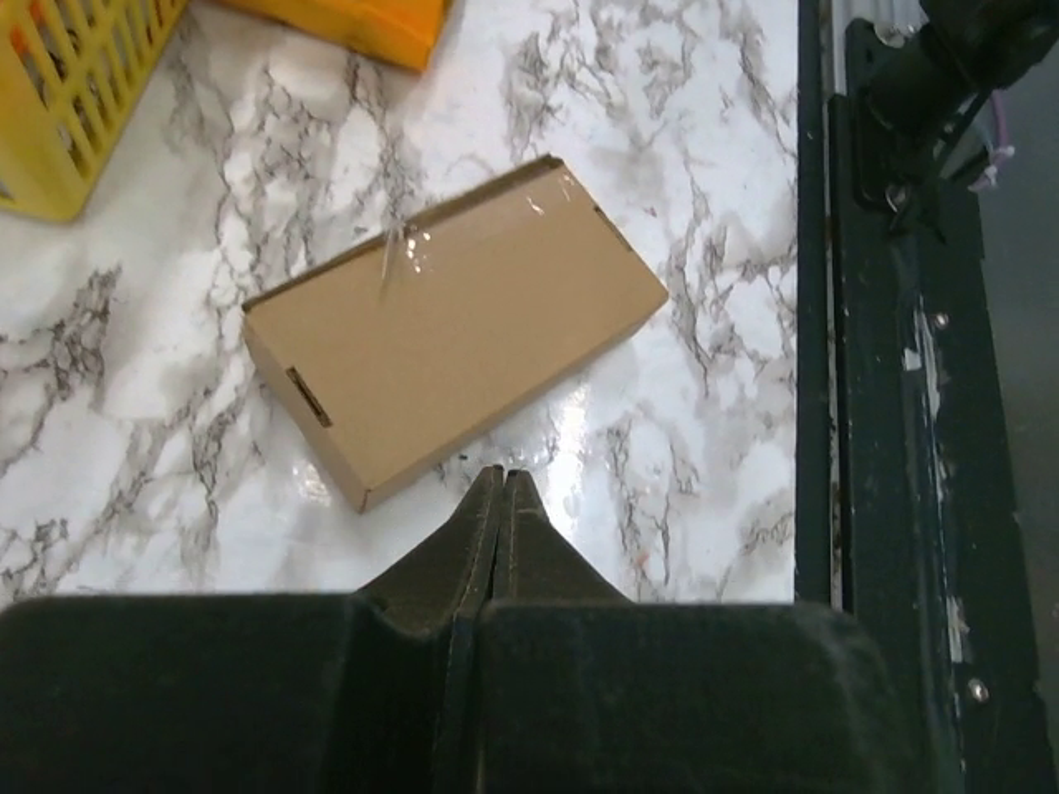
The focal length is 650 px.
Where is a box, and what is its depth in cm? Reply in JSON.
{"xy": [513, 285], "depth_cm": 30.7}
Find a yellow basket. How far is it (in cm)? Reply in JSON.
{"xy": [78, 58], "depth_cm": 26.7}
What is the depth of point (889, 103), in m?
0.487
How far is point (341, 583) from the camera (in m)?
0.290
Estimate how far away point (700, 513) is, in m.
0.352
